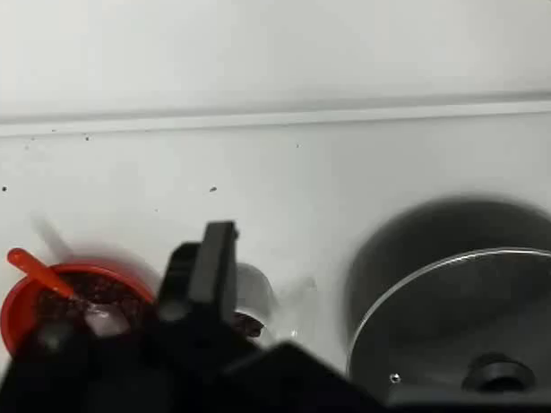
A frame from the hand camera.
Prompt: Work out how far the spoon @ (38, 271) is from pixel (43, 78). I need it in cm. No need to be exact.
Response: 18 centimeters.

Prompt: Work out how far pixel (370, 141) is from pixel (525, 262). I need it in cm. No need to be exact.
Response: 17 centimeters.

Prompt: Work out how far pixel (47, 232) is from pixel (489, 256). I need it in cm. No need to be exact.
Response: 41 centimeters.

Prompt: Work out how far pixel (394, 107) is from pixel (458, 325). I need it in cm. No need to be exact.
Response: 21 centimeters.

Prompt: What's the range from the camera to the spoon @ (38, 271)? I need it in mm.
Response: 612 millimeters.

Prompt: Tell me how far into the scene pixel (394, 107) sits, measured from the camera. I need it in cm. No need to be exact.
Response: 56 centimeters.

